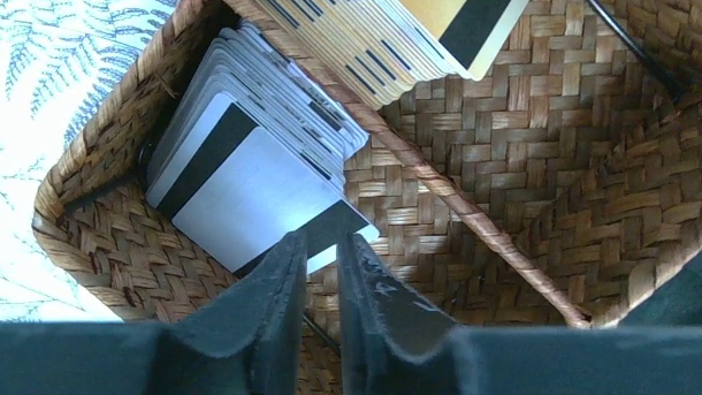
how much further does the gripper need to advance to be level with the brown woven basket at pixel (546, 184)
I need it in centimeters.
Approx. 5.7 cm.
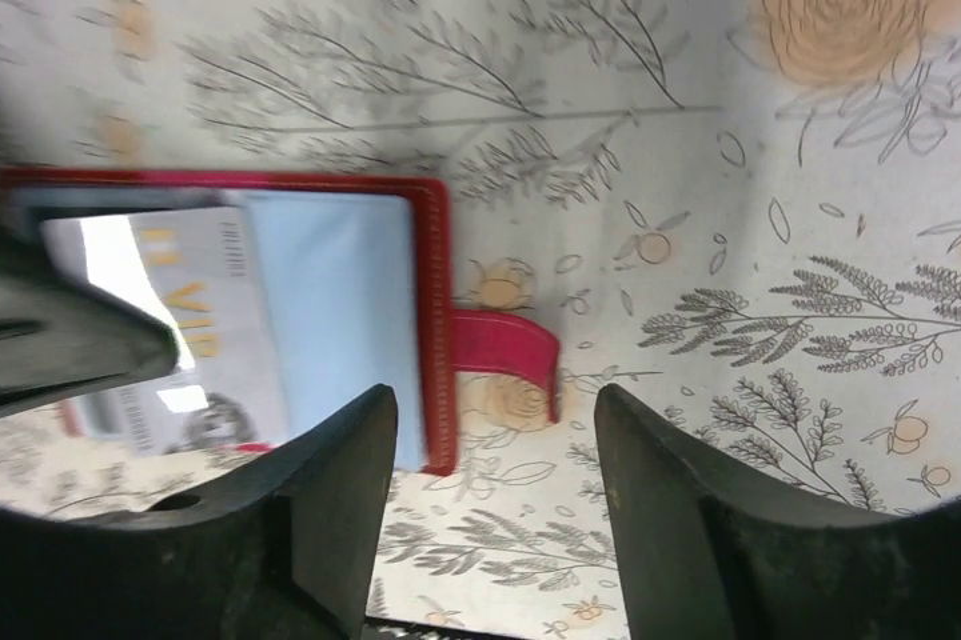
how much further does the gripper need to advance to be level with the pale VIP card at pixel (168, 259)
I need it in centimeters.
Approx. 5.5 cm.
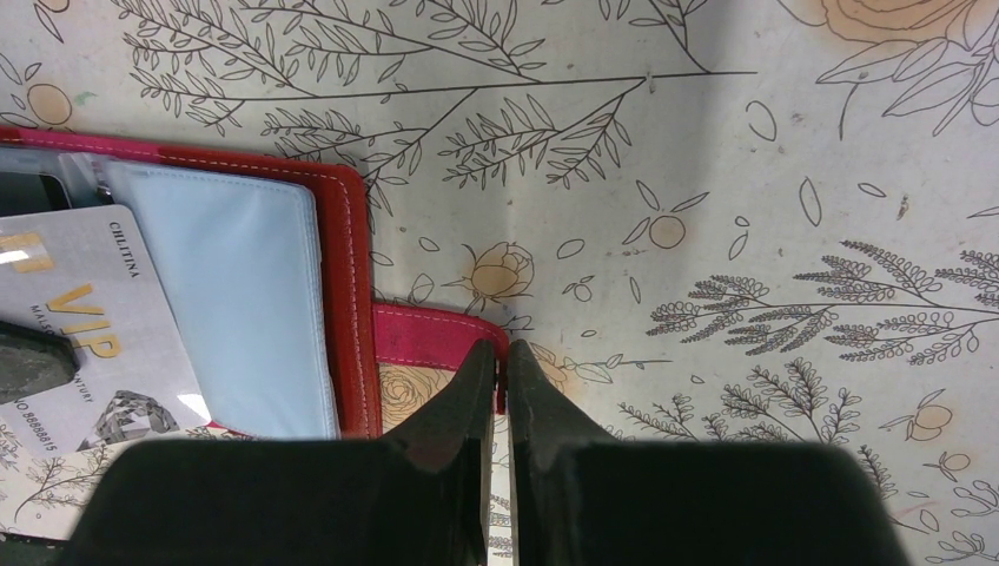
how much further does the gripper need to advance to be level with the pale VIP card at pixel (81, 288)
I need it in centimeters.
Approx. 1.3 cm.
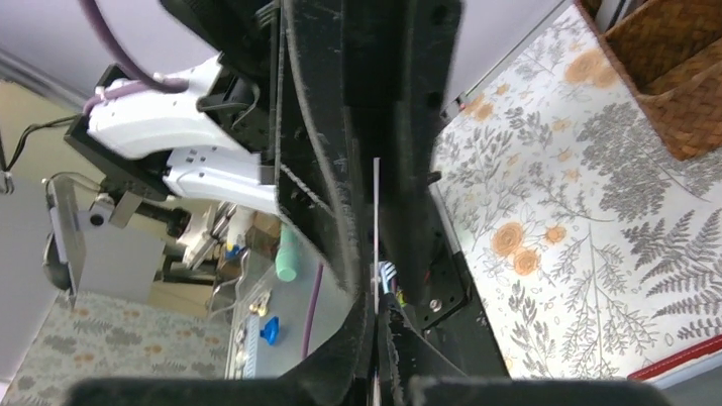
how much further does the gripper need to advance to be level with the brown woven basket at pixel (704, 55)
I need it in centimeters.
Approx. 29.3 cm.
